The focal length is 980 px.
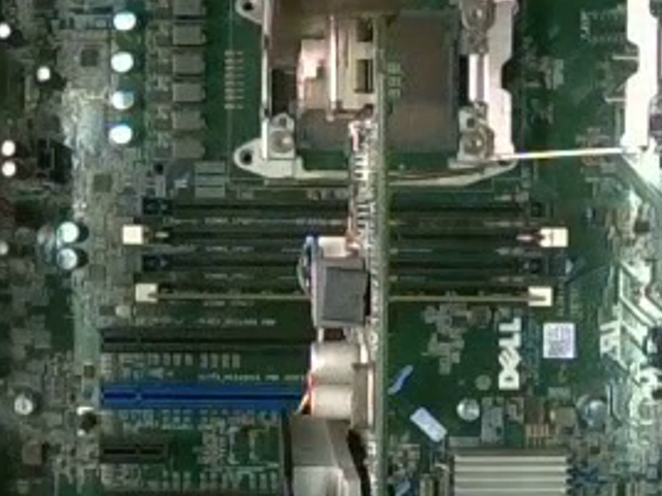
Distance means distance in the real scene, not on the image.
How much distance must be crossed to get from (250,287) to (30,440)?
0.100 metres

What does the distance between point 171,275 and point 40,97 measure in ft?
0.269

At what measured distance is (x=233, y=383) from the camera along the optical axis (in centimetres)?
35.6

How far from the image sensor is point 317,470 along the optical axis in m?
0.148

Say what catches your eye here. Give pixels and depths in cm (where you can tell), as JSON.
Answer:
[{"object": "CPU socket", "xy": [421, 85], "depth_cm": 35.7}, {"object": "gpu", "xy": [332, 398]}]

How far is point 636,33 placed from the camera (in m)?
0.313

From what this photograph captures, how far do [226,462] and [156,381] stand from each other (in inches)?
1.56

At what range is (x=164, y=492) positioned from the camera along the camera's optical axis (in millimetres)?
357

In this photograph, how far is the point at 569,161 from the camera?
361 millimetres

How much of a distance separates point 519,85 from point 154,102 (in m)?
0.133

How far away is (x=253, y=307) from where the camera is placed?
356mm

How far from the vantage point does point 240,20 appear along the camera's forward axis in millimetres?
356

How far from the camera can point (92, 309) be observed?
35.6 cm

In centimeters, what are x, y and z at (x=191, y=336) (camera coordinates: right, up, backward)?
(-5.1, -3.3, -35.4)

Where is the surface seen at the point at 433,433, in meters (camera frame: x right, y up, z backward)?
(0.037, -0.068, -0.360)
